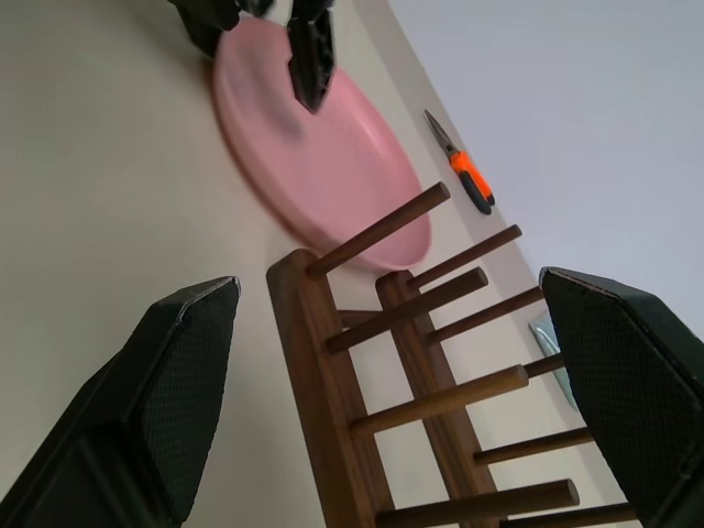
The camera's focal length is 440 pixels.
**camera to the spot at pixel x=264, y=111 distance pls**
It's roughly 27.2 cm from the lens.

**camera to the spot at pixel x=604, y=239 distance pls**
It's roughly 58.6 cm from the lens.

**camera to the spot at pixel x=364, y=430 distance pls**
It's roughly 18.6 cm from the lens.

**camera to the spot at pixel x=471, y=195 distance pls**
It's roughly 57.7 cm from the lens.

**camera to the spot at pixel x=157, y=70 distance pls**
It's roughly 22.0 cm from the lens.

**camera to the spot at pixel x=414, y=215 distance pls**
It's roughly 19.1 cm from the lens.

